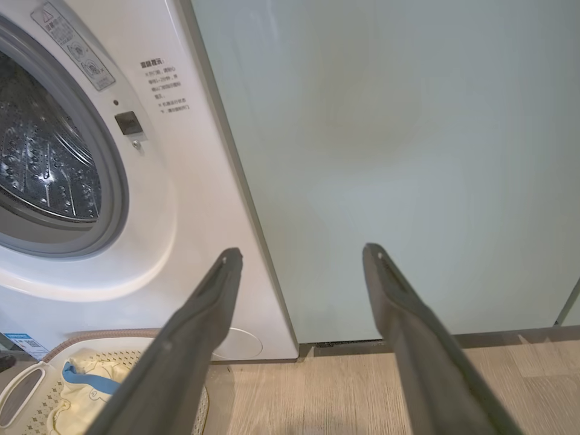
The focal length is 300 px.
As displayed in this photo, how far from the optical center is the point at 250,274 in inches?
16.35

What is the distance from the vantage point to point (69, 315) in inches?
20.54

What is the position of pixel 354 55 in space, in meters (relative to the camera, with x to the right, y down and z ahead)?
(0.054, -0.137, 0.245)

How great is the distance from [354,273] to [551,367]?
412 mm

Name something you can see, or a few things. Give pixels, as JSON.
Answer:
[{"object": "steel drum", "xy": [14, 139]}]

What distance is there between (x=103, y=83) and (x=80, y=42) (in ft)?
0.123

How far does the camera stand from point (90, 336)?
537 millimetres

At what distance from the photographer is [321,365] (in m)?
0.557

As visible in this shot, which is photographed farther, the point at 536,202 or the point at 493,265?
the point at 493,265

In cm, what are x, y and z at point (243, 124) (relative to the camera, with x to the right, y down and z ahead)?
(-4.5, -9.0, 28.8)

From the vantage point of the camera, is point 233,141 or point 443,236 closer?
point 233,141

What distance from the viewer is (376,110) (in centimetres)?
27.1

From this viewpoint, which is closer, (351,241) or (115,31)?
(115,31)

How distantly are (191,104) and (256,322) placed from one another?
347 millimetres

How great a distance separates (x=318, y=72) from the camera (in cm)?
25.5

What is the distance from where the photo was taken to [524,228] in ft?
1.106

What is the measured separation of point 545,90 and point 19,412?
814 mm

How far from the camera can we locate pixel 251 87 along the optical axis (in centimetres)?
26.8
